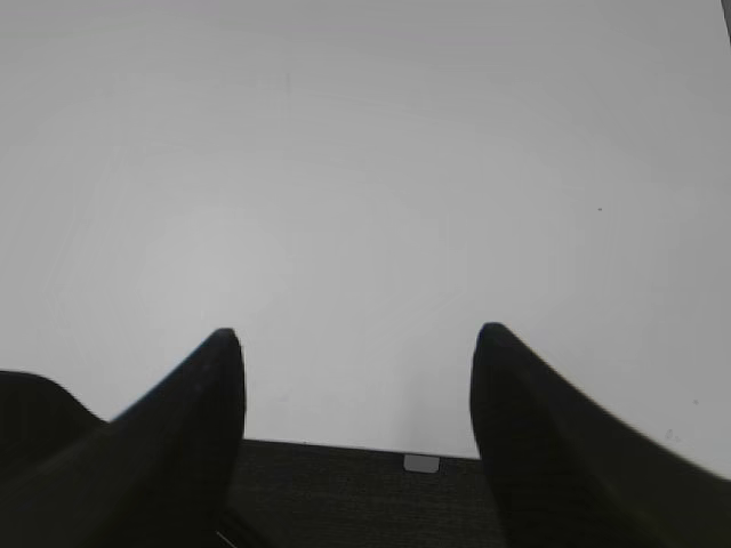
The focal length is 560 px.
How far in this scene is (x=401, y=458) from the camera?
30.5 centimetres

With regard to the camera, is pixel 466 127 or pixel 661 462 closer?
pixel 661 462

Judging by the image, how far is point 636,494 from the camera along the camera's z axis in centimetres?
6.4

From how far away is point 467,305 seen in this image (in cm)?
32.6

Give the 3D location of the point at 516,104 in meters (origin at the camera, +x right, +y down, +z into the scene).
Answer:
(0.101, -0.101, 0.382)

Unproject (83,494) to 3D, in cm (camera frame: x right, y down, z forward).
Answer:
(-3.2, 2.8, 6.5)

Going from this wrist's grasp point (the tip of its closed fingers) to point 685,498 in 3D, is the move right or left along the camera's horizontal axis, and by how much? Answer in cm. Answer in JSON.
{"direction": "right", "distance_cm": 3.6}

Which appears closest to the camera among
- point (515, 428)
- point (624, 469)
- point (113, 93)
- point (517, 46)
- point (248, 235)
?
point (624, 469)

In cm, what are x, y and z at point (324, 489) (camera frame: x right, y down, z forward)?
(-7.1, 39.0, 93.0)

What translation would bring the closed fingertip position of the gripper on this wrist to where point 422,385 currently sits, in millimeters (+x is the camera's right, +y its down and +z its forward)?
(31, 47, 186)

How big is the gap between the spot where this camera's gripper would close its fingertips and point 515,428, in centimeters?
3.7

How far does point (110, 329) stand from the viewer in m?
0.309

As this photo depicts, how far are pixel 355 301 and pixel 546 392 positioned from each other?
0.773 ft

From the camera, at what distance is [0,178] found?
339 millimetres

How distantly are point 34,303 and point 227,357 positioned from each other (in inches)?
10.31

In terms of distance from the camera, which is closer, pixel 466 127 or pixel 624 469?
pixel 624 469

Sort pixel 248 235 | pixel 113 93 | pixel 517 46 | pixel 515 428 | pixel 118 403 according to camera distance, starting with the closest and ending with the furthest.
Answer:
pixel 515 428
pixel 118 403
pixel 248 235
pixel 113 93
pixel 517 46

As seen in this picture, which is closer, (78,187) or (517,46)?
(78,187)

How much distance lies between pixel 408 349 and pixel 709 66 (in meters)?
0.304

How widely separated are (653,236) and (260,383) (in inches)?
9.94

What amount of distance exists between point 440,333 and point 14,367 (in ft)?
0.753

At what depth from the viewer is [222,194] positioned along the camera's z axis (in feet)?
1.127

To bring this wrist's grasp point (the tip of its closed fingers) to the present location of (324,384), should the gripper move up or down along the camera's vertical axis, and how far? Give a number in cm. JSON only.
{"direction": "down", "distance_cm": 4.6}

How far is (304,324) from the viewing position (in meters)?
0.316

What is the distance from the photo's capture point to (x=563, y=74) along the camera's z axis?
0.394 metres

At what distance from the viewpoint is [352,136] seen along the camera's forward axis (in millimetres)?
365

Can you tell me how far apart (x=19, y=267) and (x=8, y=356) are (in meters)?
0.051
